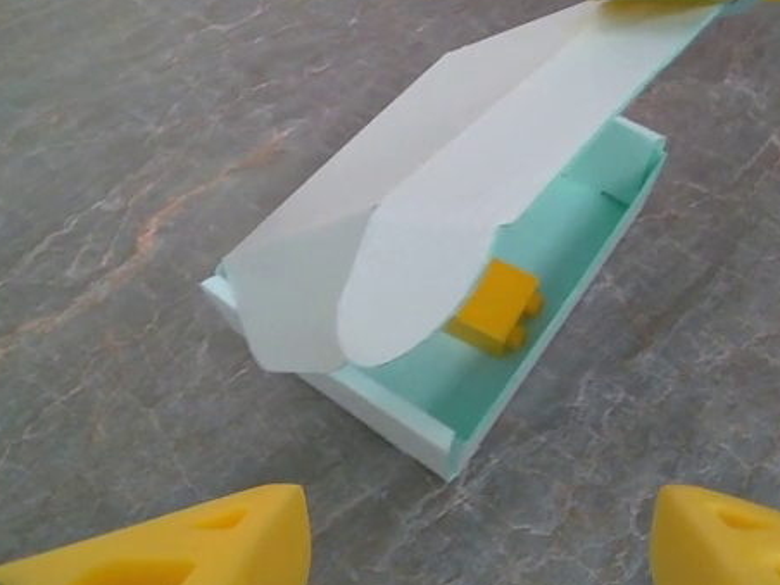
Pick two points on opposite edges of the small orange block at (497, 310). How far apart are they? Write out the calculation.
Actual size ≈ 3.4 cm
Endpoints: (477, 347), (520, 270)
Size in the image = √((520 - 477)² + (347 - 270)²) = 88 px
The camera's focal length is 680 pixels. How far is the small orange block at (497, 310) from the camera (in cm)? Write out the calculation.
Depth = focal length · actual size / size in the image = 680 · 3.4 / 88 = 26.3 cm
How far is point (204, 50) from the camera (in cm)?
36.2
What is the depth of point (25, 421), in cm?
24.4
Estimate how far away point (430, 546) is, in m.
0.22
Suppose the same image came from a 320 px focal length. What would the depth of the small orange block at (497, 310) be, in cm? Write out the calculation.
Depth = focal length · actual size / size in the image = 320 · 3.4 / 88 = 12.4 cm
